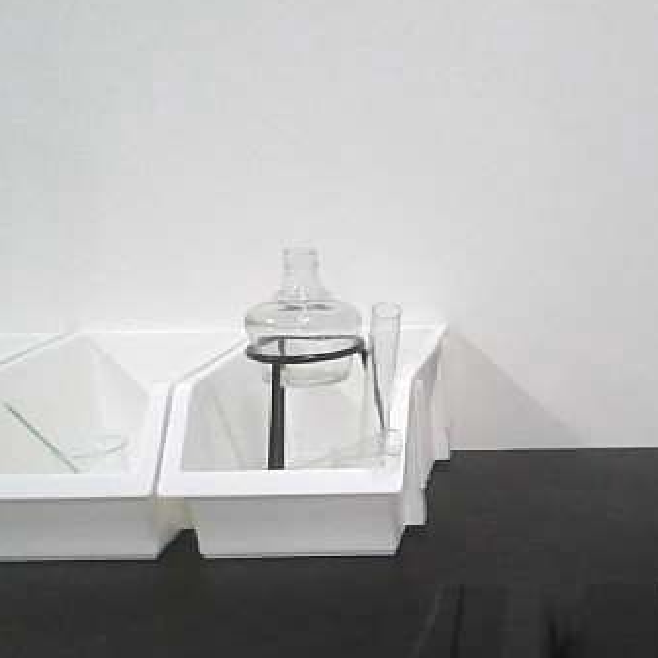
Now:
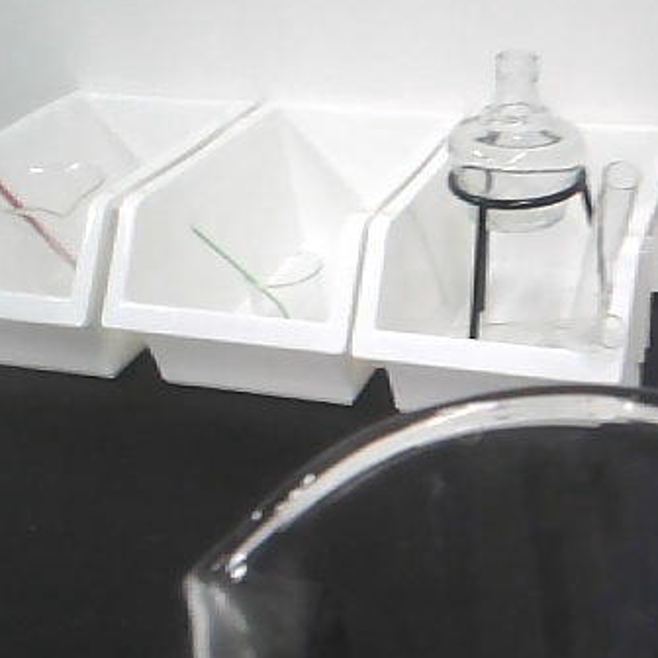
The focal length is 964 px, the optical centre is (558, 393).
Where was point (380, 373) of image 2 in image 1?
[186, 532]
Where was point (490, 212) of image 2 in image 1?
[283, 369]
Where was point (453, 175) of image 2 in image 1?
[250, 346]
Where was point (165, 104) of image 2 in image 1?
out of view
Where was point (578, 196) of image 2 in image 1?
[358, 355]
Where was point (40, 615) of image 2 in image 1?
out of view
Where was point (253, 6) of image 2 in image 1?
[67, 250]
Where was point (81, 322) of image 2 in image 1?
out of view
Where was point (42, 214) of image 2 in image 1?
out of view
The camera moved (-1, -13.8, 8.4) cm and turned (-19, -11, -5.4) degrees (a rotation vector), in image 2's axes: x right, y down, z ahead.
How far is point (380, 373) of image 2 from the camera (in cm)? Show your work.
Match in image 1: (186, 532)
Lens distortion: small
Corrected for the turn = (186, 532) rotated by (19, 11, 5.4) degrees = (388, 184)
Shift in y = 184 − 373 = -189 px
Pixels from centre = 184 − 393 = -209 px
Depth = (focal length × move down − pixels from centre × move ahead) / shift = (964 × (-13.8) − (-209) × 8.4) / (-189) = (-13303.2 − (-1755.6)) / (-189) = -11547.6 / (-189) = 61.1 cm
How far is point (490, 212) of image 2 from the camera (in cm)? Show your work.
Match in image 1: (283, 369)
Lens distortion: small
Corrected for the turn = (283, 369) rotated by (19, 11, 5.4) degrees = (483, 22)
Shift in y = 22 − 212 = -190 px
Pixels from centre = 22 − 393 = -371 px
Depth = (focal length × move down − pixels from centre × move ahead) / shift = (964 × (-13.8) − (-371) × 8.4) / (-190) = (-13303.2 − (-3116.4)) / (-190) = -10186.8 / (-190) = 53.6 cm
